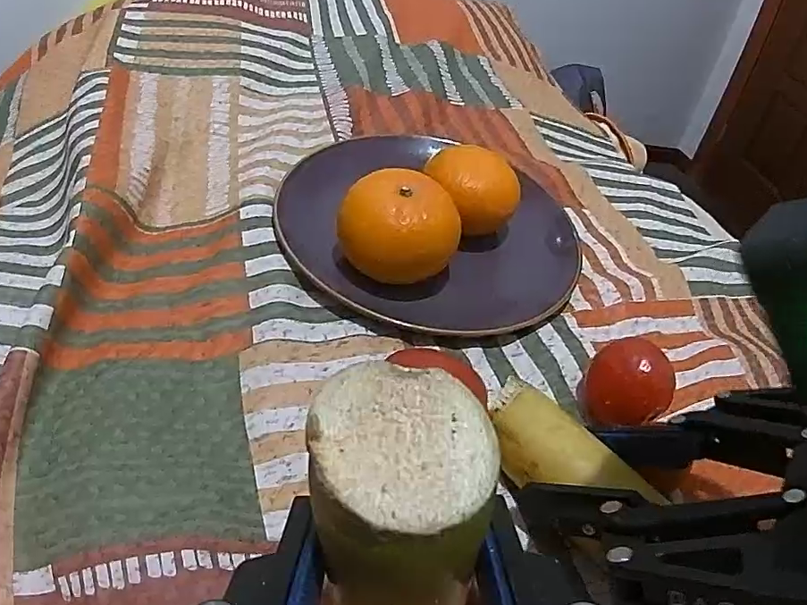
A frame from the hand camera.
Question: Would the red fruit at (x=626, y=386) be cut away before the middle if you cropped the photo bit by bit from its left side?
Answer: no

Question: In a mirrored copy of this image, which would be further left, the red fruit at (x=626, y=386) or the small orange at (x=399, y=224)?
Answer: the red fruit

